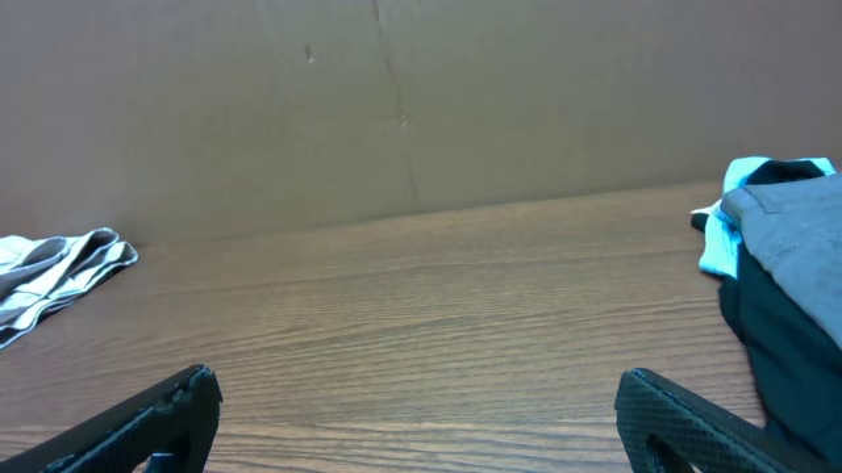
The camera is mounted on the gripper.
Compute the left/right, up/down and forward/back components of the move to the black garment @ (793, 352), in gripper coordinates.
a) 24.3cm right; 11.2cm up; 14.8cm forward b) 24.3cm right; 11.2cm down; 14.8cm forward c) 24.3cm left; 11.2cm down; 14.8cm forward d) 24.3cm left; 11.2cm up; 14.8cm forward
b
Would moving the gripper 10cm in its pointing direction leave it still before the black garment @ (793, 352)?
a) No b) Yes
b
